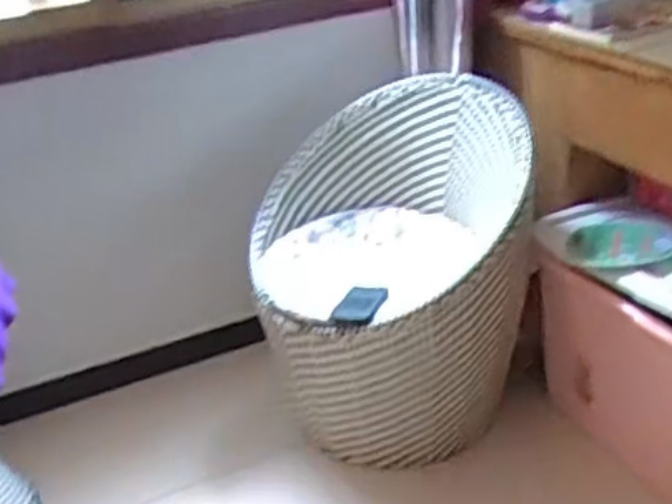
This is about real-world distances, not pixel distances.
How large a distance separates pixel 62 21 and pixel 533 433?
131.0cm

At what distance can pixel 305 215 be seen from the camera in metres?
2.06

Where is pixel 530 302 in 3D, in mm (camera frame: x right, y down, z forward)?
(395, 102, 1693)

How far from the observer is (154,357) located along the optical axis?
215.2cm

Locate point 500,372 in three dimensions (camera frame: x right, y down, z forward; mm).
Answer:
(348, 255, 1766)

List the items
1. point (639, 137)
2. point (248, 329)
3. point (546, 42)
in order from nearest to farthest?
point (639, 137)
point (546, 42)
point (248, 329)

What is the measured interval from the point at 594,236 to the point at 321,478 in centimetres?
78.3

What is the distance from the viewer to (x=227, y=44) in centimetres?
205.7

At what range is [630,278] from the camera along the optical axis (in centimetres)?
153.1

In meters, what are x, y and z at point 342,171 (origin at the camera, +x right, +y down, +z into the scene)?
(0.015, -0.198, 2.052)

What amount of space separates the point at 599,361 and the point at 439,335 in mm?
366

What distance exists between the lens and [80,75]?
193.8 cm

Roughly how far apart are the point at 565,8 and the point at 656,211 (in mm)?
494

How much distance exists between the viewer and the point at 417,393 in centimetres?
170.1

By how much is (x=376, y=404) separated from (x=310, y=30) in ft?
3.37

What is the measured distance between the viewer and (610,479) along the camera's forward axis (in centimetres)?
187.8

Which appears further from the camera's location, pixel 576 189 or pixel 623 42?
pixel 576 189

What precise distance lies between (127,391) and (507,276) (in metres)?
1.10

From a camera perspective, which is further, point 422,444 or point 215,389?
point 215,389

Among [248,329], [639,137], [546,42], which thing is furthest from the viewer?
[248,329]

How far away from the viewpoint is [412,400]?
1709 mm

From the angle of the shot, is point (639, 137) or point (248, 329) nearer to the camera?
point (639, 137)

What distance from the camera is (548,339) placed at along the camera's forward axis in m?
1.78
